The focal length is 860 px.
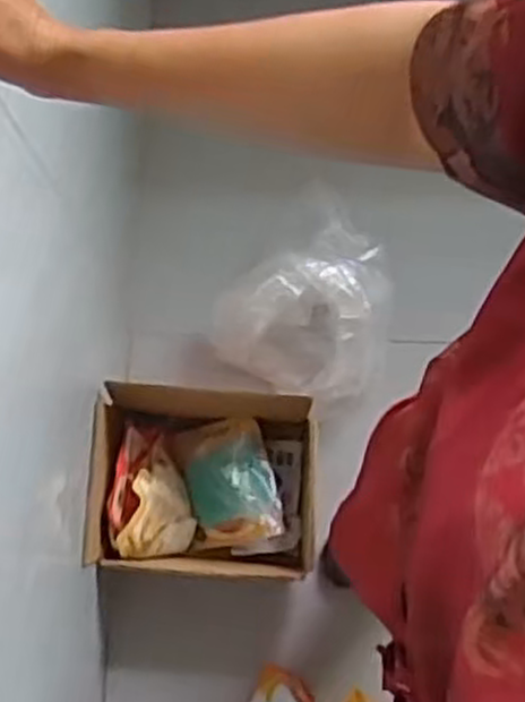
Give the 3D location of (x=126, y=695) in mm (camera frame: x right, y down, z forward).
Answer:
(-209, 507, 1394)

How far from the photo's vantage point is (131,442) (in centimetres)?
137.7

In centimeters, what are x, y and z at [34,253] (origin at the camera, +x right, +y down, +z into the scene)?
(-34.0, -14.8, 126.1)

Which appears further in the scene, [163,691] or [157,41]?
[163,691]

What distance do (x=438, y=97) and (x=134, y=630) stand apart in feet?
3.917

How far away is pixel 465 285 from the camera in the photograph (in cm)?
148.3

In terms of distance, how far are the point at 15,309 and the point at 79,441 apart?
0.724 feet

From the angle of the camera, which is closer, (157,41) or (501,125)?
(501,125)

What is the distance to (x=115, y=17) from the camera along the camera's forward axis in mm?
1629

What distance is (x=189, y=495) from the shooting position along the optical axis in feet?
4.556

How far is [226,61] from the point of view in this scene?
1.534 ft

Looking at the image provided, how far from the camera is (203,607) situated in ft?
4.756

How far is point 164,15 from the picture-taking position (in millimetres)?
1646

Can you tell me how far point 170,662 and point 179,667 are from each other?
17mm

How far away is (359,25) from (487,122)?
12.3 centimetres

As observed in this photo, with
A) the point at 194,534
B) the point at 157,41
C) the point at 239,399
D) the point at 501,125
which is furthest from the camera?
the point at 194,534

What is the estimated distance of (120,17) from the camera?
5.359ft

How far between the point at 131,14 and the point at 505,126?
1.436 metres

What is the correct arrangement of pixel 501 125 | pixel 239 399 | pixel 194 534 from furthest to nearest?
pixel 194 534, pixel 239 399, pixel 501 125

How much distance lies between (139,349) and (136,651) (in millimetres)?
464

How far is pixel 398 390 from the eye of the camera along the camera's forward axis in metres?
1.413

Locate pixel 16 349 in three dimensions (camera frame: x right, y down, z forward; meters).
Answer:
(-0.368, -0.006, 1.283)
